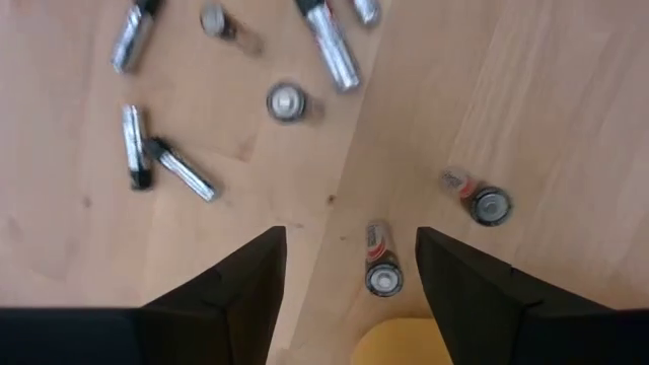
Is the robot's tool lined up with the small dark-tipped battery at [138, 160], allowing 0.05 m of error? no
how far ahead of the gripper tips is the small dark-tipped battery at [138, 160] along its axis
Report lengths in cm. 6.2 cm
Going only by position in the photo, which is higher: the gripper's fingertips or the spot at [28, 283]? the gripper's fingertips
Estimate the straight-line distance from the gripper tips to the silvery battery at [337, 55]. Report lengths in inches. 3.3 in
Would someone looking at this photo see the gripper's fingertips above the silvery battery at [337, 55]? no
